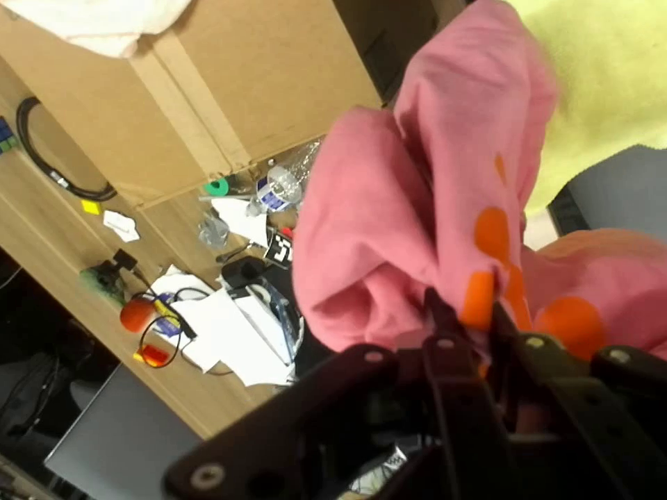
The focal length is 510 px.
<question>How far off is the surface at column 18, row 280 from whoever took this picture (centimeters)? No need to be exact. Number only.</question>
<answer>260</answer>
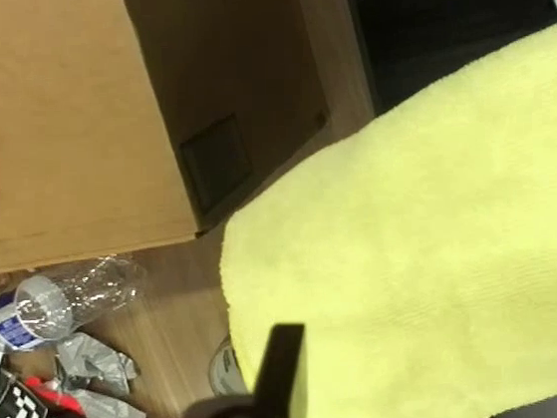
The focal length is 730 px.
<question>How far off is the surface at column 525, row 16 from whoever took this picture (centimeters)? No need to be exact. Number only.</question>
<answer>122</answer>
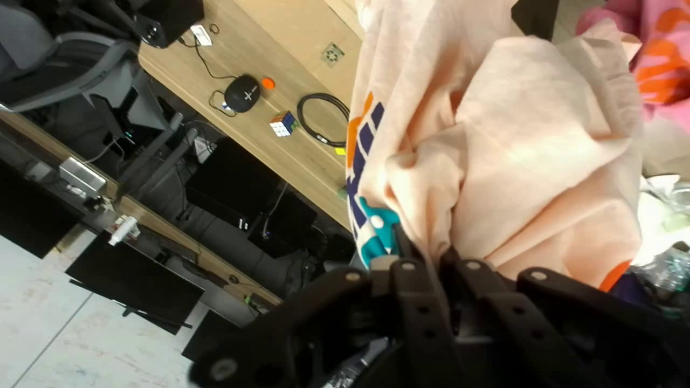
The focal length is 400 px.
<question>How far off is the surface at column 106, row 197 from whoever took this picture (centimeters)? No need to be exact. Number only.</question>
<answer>264</answer>
